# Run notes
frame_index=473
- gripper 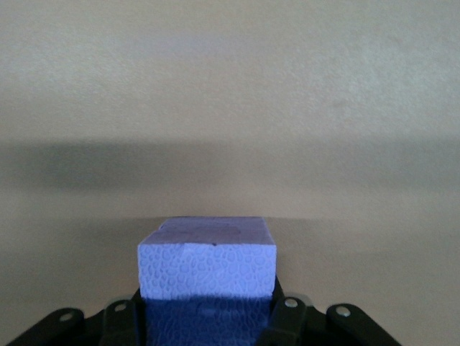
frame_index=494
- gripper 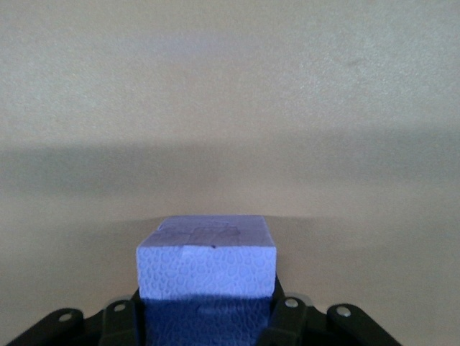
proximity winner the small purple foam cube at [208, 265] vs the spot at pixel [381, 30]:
small purple foam cube at [208, 265]
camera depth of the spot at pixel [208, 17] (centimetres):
15
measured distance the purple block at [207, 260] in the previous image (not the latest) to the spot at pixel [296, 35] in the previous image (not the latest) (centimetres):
13
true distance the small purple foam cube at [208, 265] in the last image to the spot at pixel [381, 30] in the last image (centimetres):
15
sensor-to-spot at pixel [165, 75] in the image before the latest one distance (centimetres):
16
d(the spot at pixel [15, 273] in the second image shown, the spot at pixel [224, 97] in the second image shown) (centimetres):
18
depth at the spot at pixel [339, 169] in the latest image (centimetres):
16
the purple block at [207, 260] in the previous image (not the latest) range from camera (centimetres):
11
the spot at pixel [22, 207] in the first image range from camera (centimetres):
18
